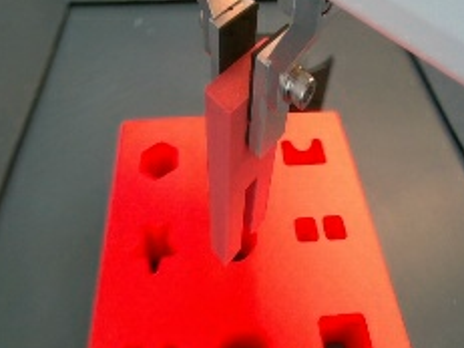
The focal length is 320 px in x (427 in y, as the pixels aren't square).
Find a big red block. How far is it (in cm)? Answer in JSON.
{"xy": [304, 334], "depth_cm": 22.6}
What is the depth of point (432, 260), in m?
0.311
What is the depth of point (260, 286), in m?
0.243
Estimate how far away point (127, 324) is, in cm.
22.7
